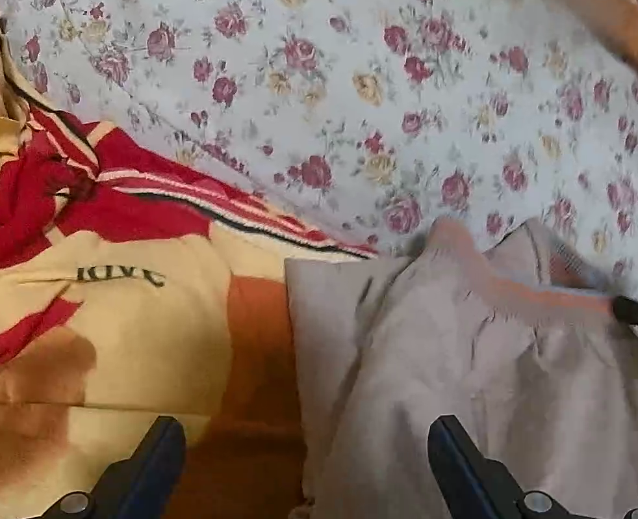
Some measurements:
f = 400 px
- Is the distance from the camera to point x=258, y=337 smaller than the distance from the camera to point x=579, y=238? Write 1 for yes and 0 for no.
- 1
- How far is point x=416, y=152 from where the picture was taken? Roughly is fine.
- 291 millimeters
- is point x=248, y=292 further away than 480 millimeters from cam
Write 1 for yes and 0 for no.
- 0
